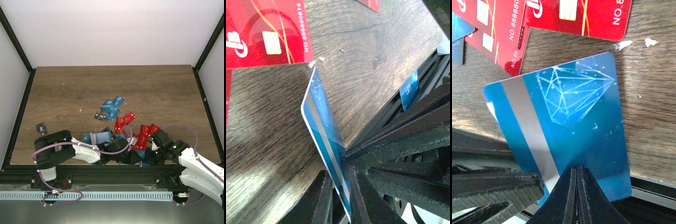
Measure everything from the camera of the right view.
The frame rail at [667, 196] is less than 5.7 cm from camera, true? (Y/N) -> N.
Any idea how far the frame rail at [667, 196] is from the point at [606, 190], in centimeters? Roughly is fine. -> Approximately 4 cm.
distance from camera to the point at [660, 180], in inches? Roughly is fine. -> Approximately 4 in.
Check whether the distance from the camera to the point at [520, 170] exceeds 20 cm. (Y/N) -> N.
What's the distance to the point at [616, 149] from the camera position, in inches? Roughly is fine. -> Approximately 4 in.
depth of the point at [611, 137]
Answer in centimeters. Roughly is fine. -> Approximately 9 cm.
